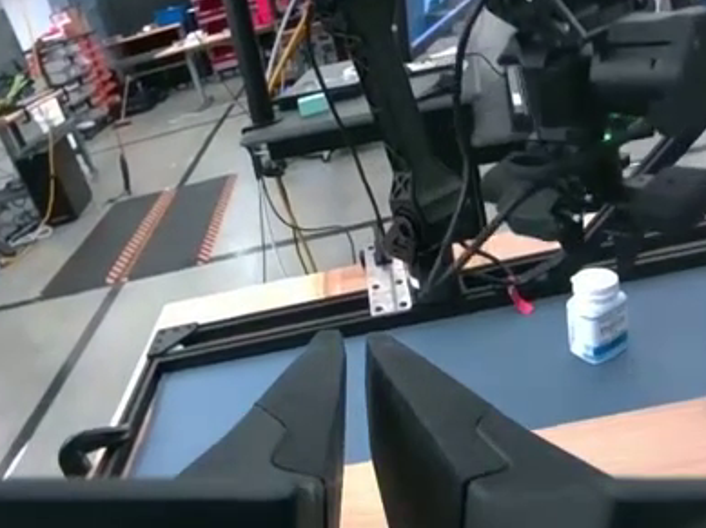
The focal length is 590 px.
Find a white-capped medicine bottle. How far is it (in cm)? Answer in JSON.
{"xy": [596, 305], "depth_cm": 54.4}
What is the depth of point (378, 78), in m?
0.61
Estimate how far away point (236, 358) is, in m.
0.74
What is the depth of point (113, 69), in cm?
504.0
